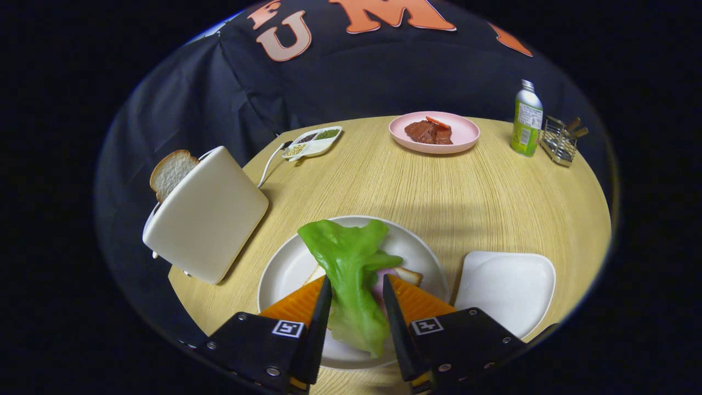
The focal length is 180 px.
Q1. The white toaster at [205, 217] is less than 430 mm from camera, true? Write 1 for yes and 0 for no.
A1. 1

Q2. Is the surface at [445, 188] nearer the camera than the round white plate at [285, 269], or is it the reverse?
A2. I'd say the round white plate at [285, 269].

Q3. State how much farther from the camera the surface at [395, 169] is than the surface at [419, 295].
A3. My estimate is 210 mm.

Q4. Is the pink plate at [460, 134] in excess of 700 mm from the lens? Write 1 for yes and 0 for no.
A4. 0

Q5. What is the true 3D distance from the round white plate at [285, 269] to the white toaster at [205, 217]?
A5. Approximately 149 mm.

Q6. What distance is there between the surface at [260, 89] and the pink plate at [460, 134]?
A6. Estimated: 976 mm.

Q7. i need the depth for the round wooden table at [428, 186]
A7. It's 260 mm away.

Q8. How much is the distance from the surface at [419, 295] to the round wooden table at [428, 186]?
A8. The distance is about 201 mm.

